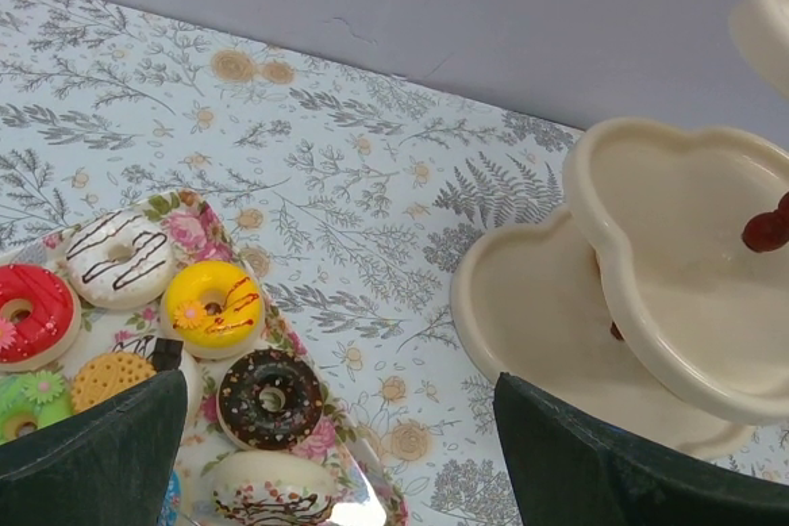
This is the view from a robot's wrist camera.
Measuring each object's horizontal distance from the right edge of the image, which is closer, the white donut near (120, 263) or the chocolate donut near (265, 377)?

the chocolate donut

If the items were listed from top to bottom as they appear in the image, would the white donut near (120, 263) come after the chocolate donut near (265, 377)?

no

Which way would a fan aimed from the white donut near (120, 263) at the chocolate donut near (265, 377) push the air, right or left as seen by the camera?

right

